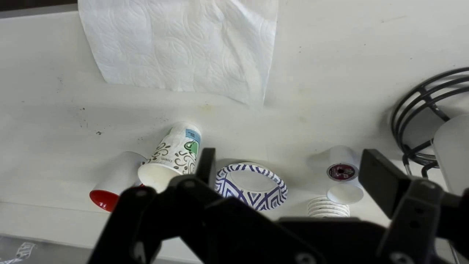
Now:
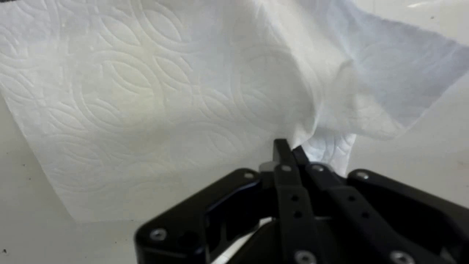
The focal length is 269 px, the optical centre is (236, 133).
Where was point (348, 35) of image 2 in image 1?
[242, 24]
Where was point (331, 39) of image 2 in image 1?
[235, 25]
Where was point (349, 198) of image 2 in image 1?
on the gripper
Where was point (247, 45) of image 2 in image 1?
[199, 22]
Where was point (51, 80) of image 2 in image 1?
[112, 27]
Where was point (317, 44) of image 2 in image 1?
[229, 26]
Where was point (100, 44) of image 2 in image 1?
[135, 13]
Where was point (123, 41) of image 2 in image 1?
[145, 14]
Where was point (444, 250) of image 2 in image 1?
on the gripper
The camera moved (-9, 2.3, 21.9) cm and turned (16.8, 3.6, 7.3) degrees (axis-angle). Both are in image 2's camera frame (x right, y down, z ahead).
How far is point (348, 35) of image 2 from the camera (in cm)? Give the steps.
Match in image 1: (242, 24)
Lens distortion: small
Without the rotation = (242, 24) rotated by (-16.8, -3.6, -7.3) degrees = (217, 109)
Shift in x = 217 - 348 = -131 px
Pixels from centre = 217 - 236 = -19 px
Depth = (focal length · move right - pixels from centre · move ahead) / shift = (269 · (-9) - (-19) · 21.9) / (-131) = (-2421 - (-416.1)) / (-131) = -2004.9 / (-131) = 15.3 cm
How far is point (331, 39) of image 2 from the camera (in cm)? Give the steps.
Match in image 1: (235, 25)
Lens distortion: small
Without the rotation = (235, 25) rotated by (-16.8, -3.6, -7.3) degrees = (211, 111)
Shift in x = 211 - 331 = -120 px
Pixels from centre = 211 - 236 = -25 px
Depth = (focal length · move right - pixels from centre · move ahead) / shift = (269 · (-9) - (-25) · 21.9) / (-120) = (-2421 - (-547.5)) / (-120) = -1873.5 / (-120) = 15.6 cm
